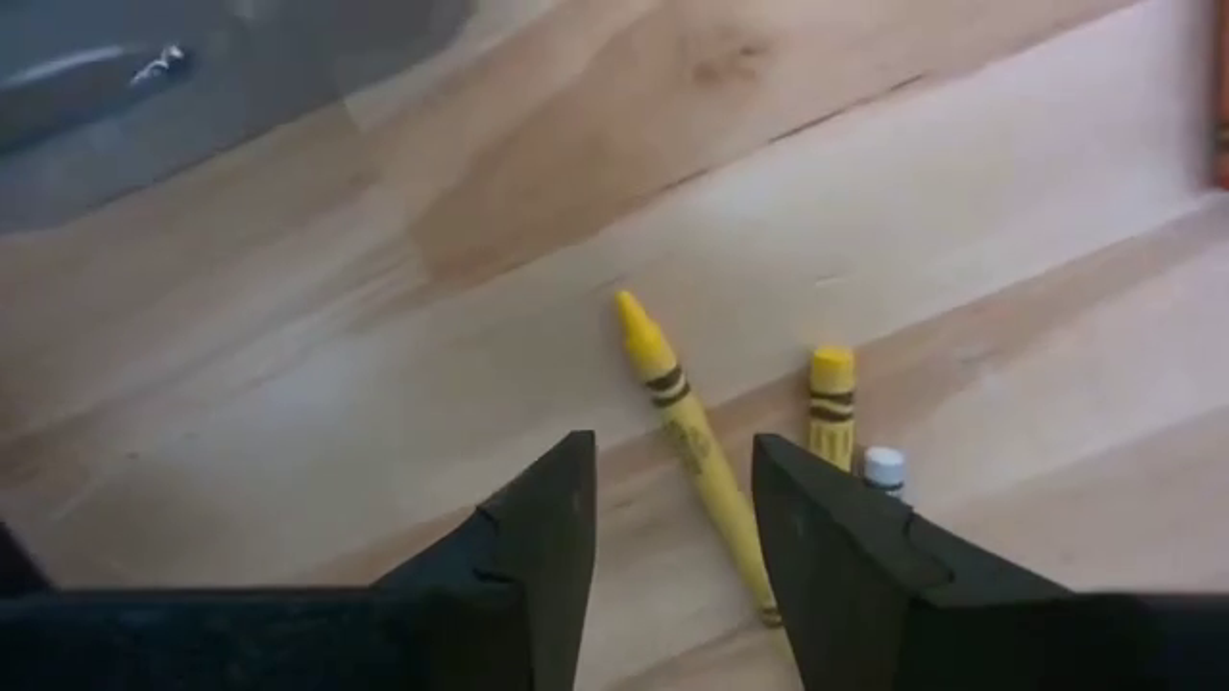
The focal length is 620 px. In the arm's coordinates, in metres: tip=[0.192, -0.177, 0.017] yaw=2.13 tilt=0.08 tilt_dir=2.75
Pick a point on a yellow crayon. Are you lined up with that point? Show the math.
Yellow crayon: pixel (650, 352)
Spot straight below the gripper: (661, 410)
Gap right in the picture ≈ -0.003 m
Gap up in the picture ≈ 0.014 m
Picture right, in the arm's axes = (cos(yaw), sin(yaw)) = (cos(2.13), sin(2.13)) = (-0.531, 0.848)
Picture up, in the arm's axes = (-sin(yaw), cos(yaw)) = (-0.848, -0.531)
Move = gap right * picture right + gap up * picture up = -0.003 * (-0.531, 0.848) + 0.014 * (-0.848, -0.531) = (-0.010, -0.010) m
Target = tip + move = (0.192, -0.177) + (-0.010, -0.010) = (0.182, -0.187) m
Distance to move = sqrt((-0.010)^2 + (-0.010)^2) = 0.014 m
Lined up (within 0.02 m)? 0.014 < 0.02, so yes
